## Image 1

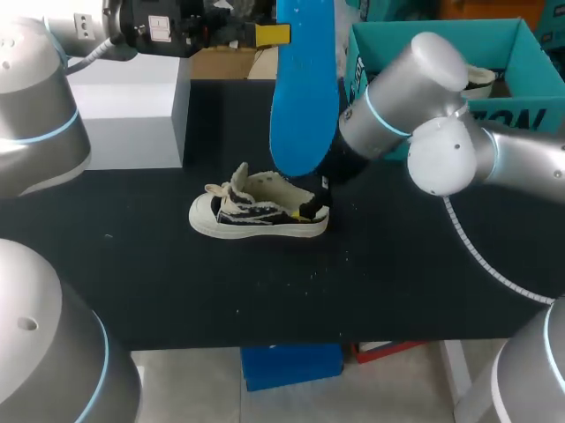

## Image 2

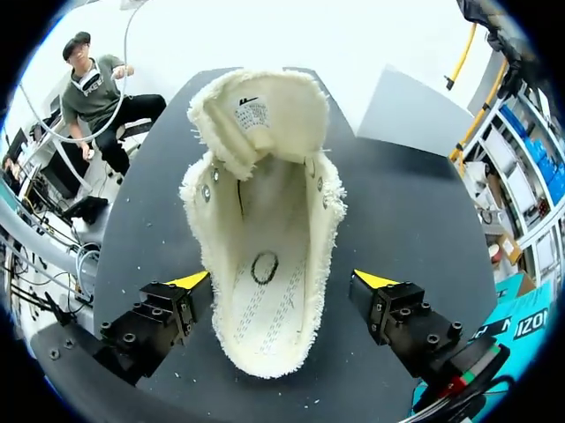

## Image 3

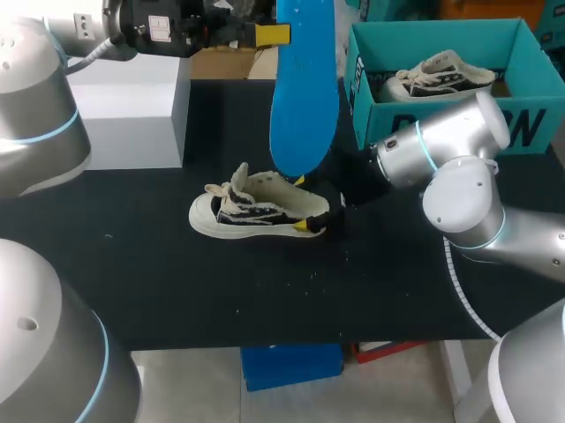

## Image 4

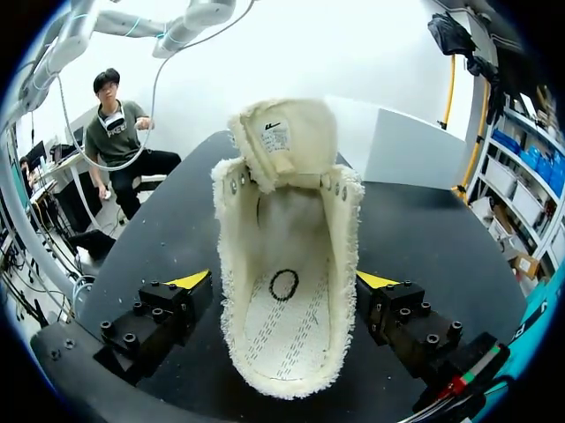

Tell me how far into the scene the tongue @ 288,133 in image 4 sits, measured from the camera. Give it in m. 0.152
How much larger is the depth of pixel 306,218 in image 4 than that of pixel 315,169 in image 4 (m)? 0.053
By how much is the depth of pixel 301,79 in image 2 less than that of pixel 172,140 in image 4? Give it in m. 1.271
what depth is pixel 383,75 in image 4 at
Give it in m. 1.081
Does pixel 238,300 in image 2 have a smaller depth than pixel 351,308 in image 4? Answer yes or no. no
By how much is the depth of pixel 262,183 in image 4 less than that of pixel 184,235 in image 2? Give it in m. 0.030
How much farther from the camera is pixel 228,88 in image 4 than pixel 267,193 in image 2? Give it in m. 0.956
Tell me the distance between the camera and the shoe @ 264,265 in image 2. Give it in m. 0.162
